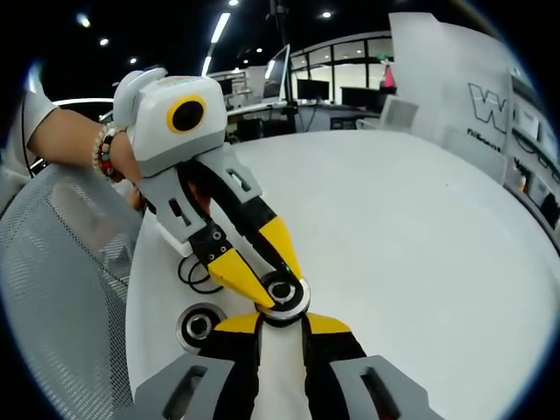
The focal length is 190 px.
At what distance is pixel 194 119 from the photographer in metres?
0.10

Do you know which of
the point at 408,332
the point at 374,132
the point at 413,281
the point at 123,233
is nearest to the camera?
the point at 408,332

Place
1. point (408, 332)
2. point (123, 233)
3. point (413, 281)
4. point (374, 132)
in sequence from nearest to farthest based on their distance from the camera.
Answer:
point (408, 332)
point (413, 281)
point (123, 233)
point (374, 132)

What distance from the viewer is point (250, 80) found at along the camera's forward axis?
3711 millimetres

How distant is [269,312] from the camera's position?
0.12 meters

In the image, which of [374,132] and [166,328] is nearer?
[166,328]

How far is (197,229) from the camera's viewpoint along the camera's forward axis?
0.11 meters

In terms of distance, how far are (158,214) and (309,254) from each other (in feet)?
0.45

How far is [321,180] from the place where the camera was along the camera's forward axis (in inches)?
11.90

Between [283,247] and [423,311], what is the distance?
137 mm

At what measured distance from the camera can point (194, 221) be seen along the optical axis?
4.40 inches

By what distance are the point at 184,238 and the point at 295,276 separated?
80 millimetres

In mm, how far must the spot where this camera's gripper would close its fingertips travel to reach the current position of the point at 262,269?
51

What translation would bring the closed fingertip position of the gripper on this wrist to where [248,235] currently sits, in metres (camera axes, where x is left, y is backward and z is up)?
(0.030, -0.014, 0.052)

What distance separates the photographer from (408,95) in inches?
54.75

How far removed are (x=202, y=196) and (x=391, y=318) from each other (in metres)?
0.20

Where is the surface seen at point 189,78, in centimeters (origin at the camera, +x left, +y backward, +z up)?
(6.2, -8.4, 9.7)

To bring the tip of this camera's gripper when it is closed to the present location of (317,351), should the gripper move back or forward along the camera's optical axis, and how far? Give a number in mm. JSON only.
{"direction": "back", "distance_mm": 60}

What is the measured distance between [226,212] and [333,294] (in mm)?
113

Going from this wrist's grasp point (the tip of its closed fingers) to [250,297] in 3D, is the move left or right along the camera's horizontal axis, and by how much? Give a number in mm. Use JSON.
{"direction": "left", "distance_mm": 25}

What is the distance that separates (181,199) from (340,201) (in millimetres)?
203

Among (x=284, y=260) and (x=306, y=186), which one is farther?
(x=306, y=186)

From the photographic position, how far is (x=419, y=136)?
141.3cm

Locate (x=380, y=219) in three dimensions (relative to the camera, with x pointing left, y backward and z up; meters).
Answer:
(-0.125, -0.214, 0.004)

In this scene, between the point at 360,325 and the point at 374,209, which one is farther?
the point at 374,209

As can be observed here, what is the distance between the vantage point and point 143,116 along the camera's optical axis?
69mm

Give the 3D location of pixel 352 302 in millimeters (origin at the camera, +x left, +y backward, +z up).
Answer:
(-57, -133, -65)
